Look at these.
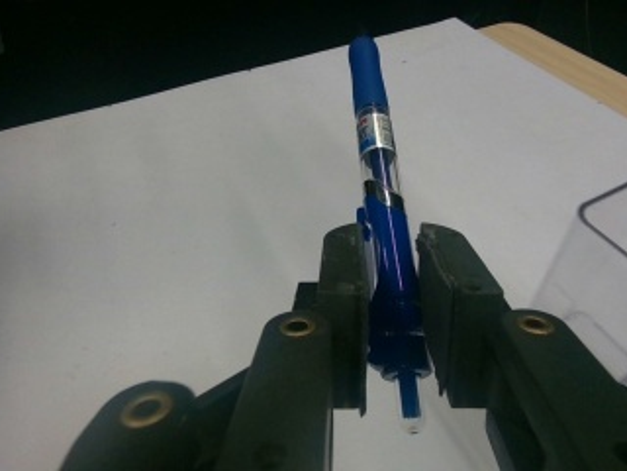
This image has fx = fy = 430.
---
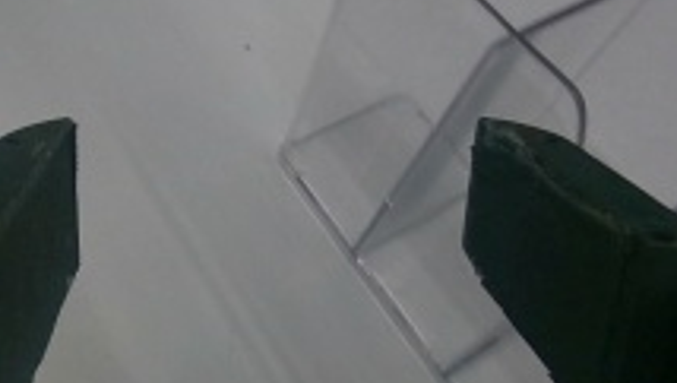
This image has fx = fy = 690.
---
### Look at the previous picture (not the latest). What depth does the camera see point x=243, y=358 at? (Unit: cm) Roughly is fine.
Around 21 cm.

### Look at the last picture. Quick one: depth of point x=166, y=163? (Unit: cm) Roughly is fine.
Around 21 cm.

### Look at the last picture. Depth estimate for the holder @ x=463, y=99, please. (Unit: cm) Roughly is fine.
Around 15 cm.

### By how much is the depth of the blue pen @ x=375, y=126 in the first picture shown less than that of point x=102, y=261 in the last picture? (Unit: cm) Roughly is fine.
7 cm.

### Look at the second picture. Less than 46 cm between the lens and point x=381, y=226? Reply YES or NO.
YES.

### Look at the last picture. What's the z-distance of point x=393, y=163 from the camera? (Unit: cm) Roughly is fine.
Around 18 cm.

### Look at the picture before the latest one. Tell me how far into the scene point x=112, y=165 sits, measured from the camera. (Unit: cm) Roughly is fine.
Around 32 cm.

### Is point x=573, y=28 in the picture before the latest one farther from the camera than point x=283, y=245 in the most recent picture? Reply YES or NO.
YES.

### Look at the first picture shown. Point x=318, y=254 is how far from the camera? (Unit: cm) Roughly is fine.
Around 25 cm.

